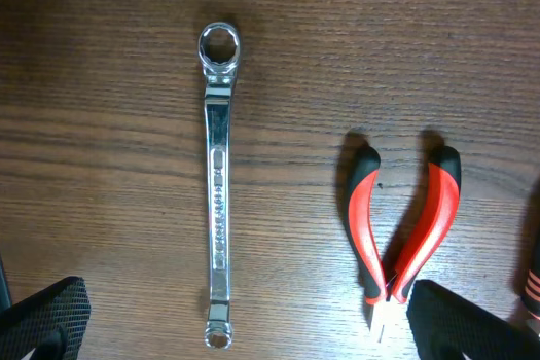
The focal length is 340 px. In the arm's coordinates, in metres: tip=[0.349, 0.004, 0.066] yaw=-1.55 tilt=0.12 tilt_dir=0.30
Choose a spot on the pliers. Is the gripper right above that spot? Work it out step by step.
Pliers: at (439, 212)
Where the gripper would land: (253, 196)
Offset right in the picture ≈ 0.085 m
Offset up in the picture ≈ -0.001 m
Picture right, in the arm's axes = (cos(yaw), sin(yaw)) = (cos(-1.55), sin(-1.55)) = (0.021, -1.000)
Picture up, in the arm's axes = (-sin(yaw), cos(yaw)) = (1.000, 0.021)
Move = offset right × picture right + offset up × picture up = 0.085 × (0.021, -1.000) + (-0.001) × (1.000, 0.021) = (0.001, -0.085) m
Goal = tip + move = (0.349, 0.004) + (0.001, -0.085) = (0.350, -0.081) m
Length of the move = √(0.001² + (-0.085)²) = 0.085 m
Lined up (within 0.02 m)? 0.085 ≥ 0.02, so no
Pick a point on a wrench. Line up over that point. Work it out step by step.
Wrench: at (220, 72)
Where the gripper would land: (253, 196)
Offset right in the picture ≈ -0.015 m
Offset up in the picture ≈ 0.059 m
Picture right, in the arm's axes = (cos(yaw), sin(yaw)) = (cos(-1.55), sin(-1.55)) = (0.021, -1.000)
Picture up, in the arm's axes = (-sin(yaw), cos(yaw)) = (1.000, 0.021)
Move = offset right × picture right + offset up × picture up = -0.015 × (0.021, -1.000) + 0.059 × (1.000, 0.021) = (0.059, 0.016) m
Goal = tip + move = (0.349, 0.004) + (0.059, 0.016) = (0.408, 0.020) m
Length of the move = √(0.059² + 0.016²) = 0.061 m
Lined up to begin with (within 0.02 m)? 0.061 ≥ 0.02, so no
